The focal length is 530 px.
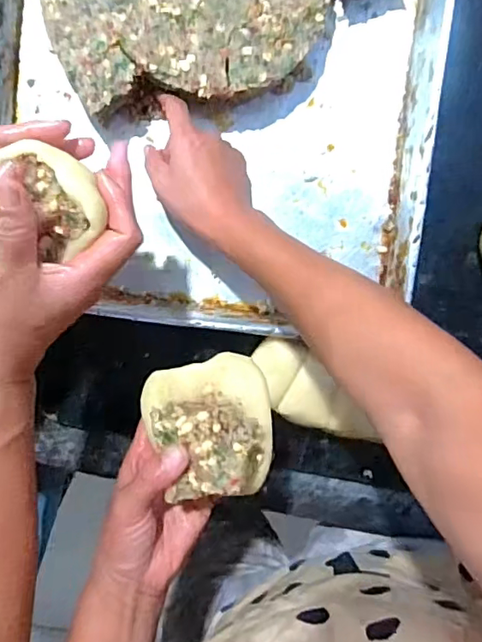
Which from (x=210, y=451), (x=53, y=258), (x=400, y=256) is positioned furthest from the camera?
(x=400, y=256)

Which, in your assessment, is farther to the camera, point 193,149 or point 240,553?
point 240,553

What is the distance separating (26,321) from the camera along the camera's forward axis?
0.294 meters

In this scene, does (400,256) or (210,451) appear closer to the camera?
(210,451)

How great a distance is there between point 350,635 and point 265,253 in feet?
0.778

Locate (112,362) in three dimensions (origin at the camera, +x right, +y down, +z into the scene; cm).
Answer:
(-13.7, 4.2, 55.8)

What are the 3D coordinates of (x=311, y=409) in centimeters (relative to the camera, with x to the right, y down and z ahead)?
(6.2, 7.8, 51.1)

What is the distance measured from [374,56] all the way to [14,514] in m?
0.483

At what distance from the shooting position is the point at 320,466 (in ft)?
1.860

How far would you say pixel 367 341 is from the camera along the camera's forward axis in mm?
352

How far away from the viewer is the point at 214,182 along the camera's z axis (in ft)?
1.407

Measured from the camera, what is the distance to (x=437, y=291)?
1.761 ft

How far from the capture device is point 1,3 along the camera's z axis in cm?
43.1

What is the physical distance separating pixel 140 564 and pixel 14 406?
5.96 inches

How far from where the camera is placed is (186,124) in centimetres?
43.3

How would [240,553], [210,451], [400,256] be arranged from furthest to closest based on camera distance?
[240,553] > [400,256] > [210,451]

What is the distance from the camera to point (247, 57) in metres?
0.439

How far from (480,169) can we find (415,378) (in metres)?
0.286

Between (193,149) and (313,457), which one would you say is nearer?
(193,149)

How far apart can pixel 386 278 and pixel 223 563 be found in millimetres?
394

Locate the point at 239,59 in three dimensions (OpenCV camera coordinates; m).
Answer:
(-0.002, -0.227, 0.439)

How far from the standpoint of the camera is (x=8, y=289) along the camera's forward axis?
28.8 centimetres

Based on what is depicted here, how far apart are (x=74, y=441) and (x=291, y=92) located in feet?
1.380
